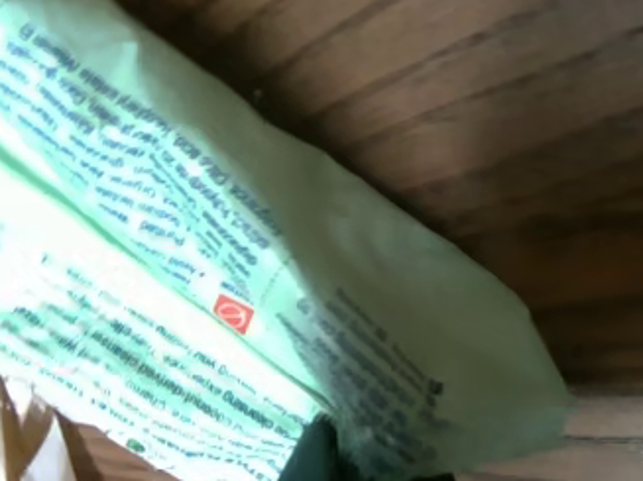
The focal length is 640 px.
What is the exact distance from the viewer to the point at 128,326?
0.373 feet

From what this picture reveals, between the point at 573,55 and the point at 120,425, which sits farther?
the point at 120,425

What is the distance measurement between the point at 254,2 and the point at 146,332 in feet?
0.19

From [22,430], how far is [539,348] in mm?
151

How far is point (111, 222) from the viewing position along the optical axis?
0.11 metres

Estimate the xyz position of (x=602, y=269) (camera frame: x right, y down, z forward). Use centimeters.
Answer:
(3.8, 0.4, 8.2)

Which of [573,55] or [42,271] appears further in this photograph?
[42,271]

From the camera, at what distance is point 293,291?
90 mm

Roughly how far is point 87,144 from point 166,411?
0.05 meters

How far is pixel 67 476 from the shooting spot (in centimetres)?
18.7

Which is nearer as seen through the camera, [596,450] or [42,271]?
[596,450]

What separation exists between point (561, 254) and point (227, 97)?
0.176 ft

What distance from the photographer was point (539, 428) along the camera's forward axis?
0.300 ft

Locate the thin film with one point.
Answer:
[156, 246]

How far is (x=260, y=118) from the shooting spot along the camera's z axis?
0.10m

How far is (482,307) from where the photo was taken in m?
0.09

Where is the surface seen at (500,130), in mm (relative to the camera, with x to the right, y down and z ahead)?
(24, -15, 82)

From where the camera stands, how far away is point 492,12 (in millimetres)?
77
